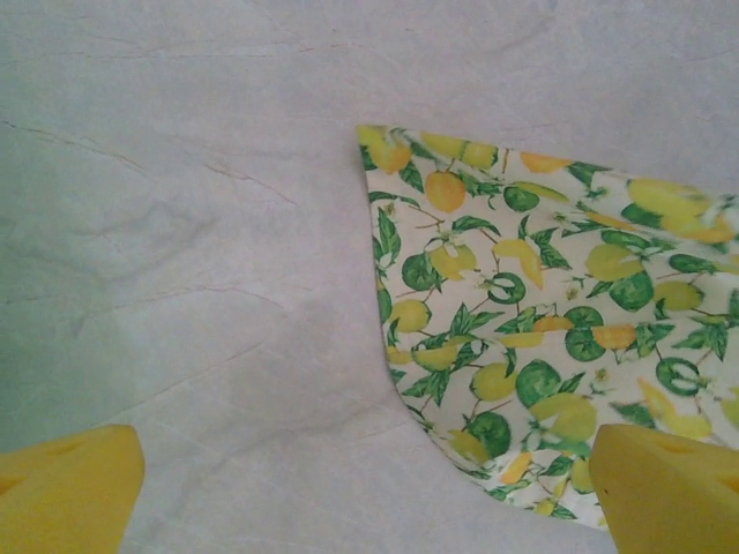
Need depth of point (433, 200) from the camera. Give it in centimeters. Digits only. 24.3
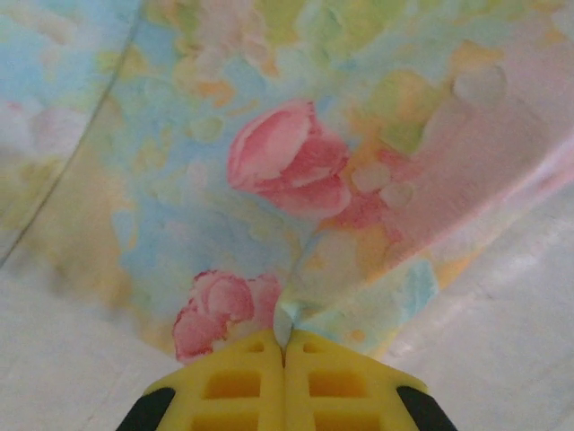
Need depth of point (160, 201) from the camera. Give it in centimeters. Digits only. 11.2
